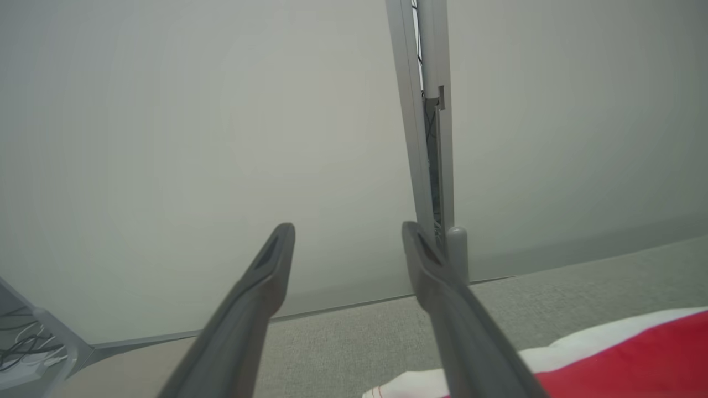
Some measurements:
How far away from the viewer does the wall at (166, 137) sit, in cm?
40.1 cm
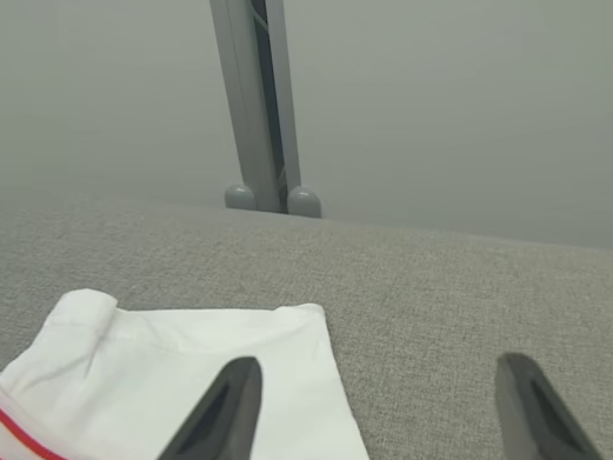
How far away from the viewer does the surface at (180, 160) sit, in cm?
70.5 cm
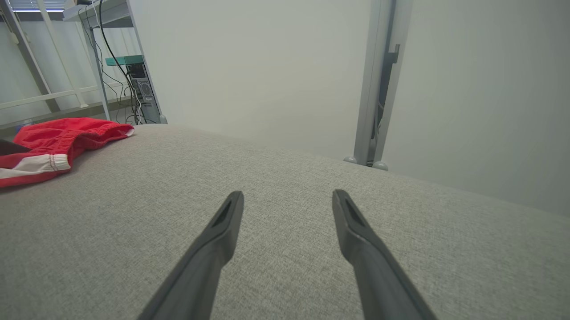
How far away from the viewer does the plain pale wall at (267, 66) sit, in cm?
60.2 cm
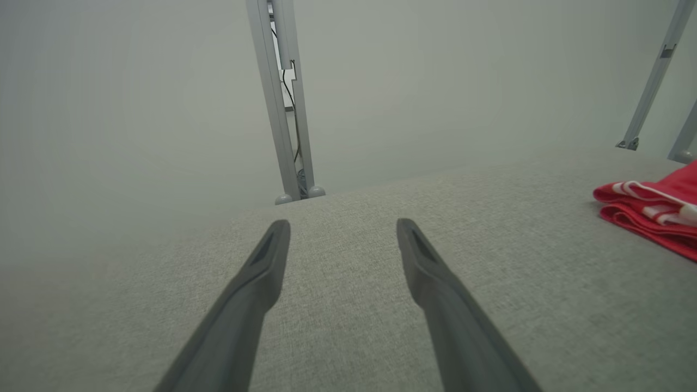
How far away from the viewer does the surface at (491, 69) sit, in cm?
57.2 cm
